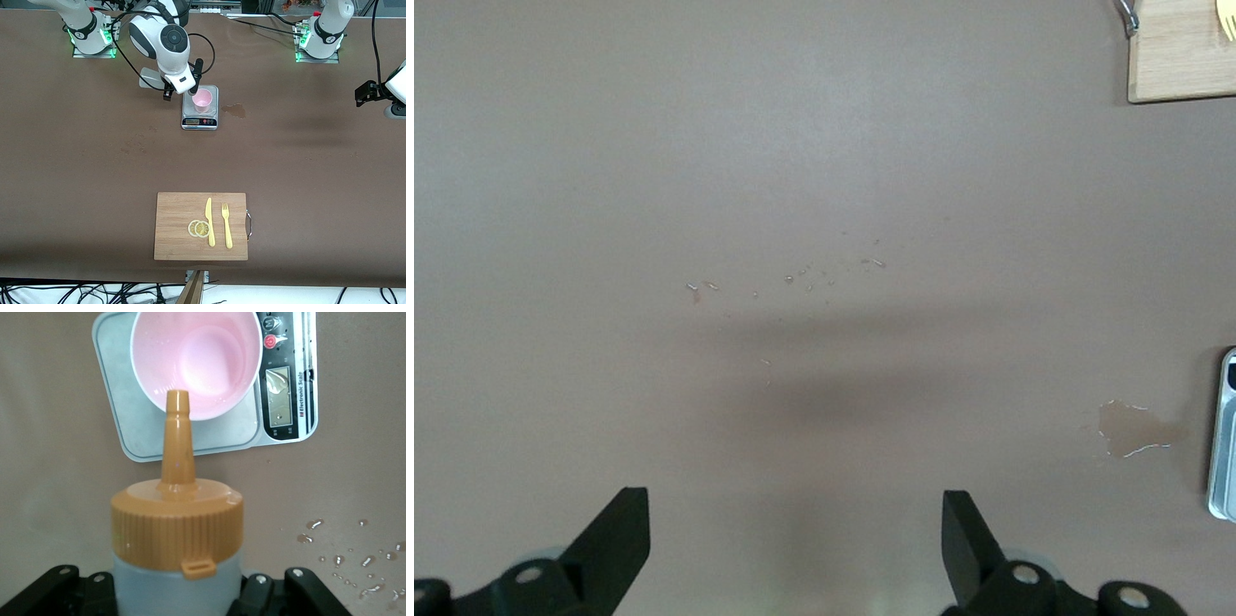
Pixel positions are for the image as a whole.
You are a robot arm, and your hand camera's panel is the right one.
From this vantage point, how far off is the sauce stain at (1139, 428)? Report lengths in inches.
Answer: 21.9 inches.
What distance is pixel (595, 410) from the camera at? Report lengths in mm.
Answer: 578 millimetres.
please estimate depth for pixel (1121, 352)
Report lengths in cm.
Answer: 53.9 centimetres.
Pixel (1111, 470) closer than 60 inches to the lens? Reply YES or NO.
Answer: YES.
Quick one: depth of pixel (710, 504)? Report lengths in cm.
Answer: 59.8 centimetres.
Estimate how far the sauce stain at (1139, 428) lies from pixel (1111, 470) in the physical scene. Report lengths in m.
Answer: 0.058 metres.
